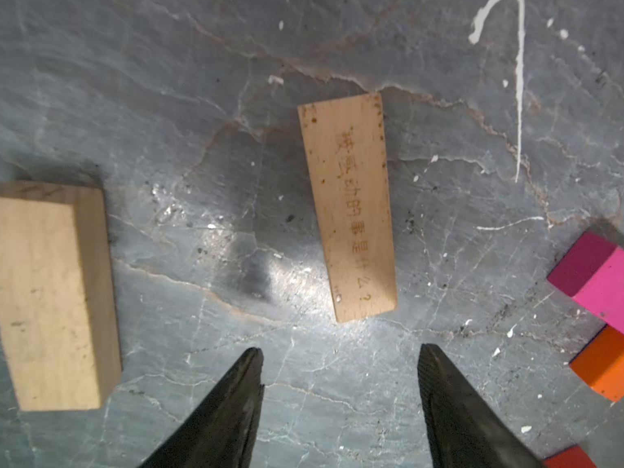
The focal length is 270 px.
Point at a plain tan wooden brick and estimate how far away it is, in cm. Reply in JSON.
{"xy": [38, 224], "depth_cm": 7.7}
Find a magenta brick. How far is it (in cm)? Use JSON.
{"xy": [596, 275], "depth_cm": 11.9}
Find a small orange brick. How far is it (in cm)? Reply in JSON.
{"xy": [615, 361], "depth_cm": 14.4}
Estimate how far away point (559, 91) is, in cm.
10.5
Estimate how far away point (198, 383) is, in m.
0.121
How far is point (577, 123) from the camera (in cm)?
11.1
